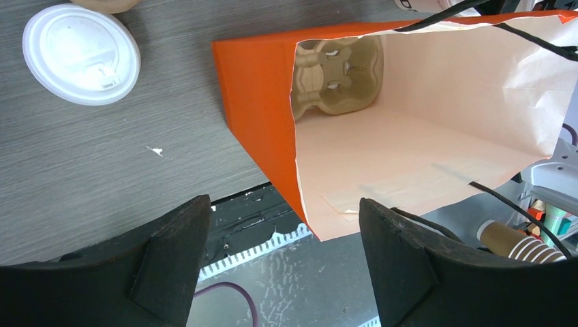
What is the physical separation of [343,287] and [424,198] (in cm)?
48.6

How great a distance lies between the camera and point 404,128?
1.108 ft

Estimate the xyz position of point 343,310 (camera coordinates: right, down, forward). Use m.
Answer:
(0.124, 0.328, 0.663)

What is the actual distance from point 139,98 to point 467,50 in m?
0.356

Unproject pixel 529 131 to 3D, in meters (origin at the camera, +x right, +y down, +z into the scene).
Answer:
(0.200, -0.029, 0.242)

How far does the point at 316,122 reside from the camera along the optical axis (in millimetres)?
397

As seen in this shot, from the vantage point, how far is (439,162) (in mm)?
250

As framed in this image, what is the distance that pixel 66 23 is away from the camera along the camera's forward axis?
0.266 meters

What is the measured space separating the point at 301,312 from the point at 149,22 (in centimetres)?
57.5

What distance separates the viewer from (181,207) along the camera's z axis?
12.2 centimetres

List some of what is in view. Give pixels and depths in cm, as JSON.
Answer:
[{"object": "pulp cup carrier", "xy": [337, 75], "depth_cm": 41.9}]

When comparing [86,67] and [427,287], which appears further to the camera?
[86,67]

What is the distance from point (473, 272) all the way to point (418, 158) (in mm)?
219

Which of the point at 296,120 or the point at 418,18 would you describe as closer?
the point at 296,120

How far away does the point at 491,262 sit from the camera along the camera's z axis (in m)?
0.062

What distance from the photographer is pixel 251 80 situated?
8.34 inches

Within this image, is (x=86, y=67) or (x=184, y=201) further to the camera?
(x=184, y=201)

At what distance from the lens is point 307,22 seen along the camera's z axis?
388 millimetres
